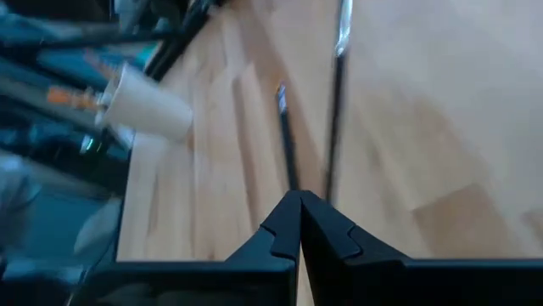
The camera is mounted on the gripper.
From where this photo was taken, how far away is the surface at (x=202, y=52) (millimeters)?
About 478 mm
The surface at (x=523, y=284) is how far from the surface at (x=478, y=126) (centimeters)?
About 14.2 cm
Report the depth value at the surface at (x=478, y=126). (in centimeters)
About 15.0 cm
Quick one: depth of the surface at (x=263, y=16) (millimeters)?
About 364 mm
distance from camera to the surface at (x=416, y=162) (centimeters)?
About 16.7 cm
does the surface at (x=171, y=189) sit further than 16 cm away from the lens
Yep
